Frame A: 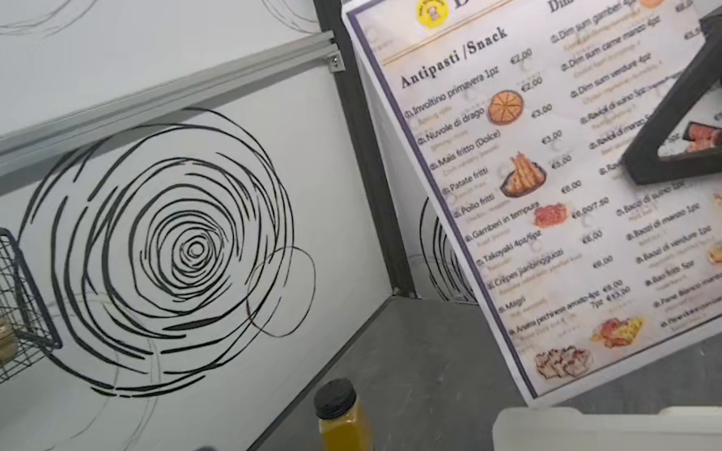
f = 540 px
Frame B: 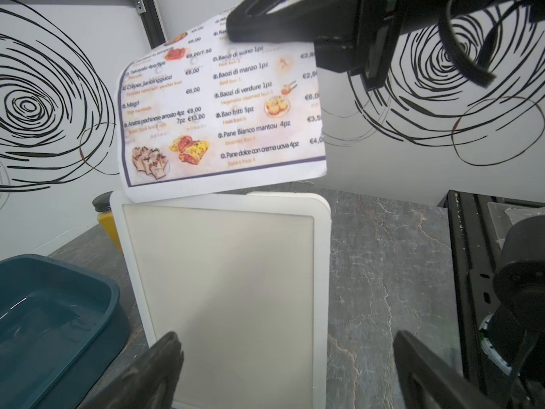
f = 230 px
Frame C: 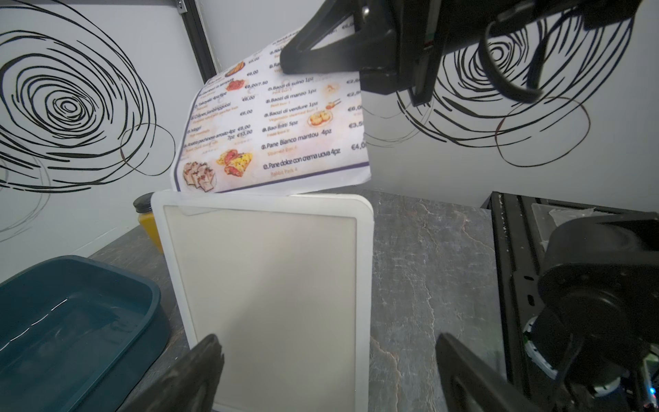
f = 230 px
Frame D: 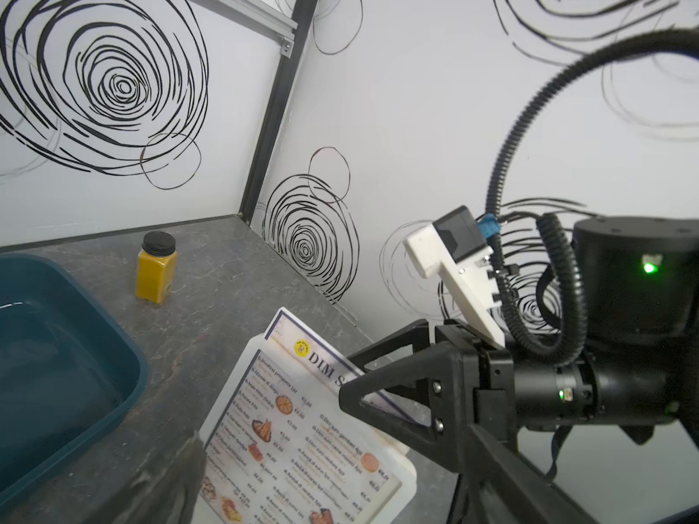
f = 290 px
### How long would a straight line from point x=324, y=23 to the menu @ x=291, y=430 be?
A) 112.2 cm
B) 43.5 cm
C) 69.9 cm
C

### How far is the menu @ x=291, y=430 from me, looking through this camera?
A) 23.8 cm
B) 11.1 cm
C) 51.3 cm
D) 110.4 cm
A

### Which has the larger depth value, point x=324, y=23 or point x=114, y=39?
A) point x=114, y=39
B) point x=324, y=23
B

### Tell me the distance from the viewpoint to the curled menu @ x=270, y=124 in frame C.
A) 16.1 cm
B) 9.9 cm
A

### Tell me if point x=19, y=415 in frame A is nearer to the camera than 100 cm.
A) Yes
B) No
A

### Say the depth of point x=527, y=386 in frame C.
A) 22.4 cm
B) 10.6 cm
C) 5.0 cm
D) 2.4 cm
A

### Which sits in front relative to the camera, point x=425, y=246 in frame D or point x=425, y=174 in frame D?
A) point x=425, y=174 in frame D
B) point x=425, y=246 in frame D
B

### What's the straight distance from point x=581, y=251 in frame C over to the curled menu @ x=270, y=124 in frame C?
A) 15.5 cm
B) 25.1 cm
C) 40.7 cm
B

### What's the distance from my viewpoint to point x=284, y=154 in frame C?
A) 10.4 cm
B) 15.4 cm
B

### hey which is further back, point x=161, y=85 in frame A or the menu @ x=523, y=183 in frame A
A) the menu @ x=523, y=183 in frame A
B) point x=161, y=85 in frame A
B

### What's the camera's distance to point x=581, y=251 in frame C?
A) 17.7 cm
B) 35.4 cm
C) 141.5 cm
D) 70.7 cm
A

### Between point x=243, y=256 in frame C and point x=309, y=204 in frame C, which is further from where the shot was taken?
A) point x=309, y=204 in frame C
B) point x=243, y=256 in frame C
B

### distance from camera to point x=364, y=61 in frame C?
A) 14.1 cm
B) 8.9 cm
A

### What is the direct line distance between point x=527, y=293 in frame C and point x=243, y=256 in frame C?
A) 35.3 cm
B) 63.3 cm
A

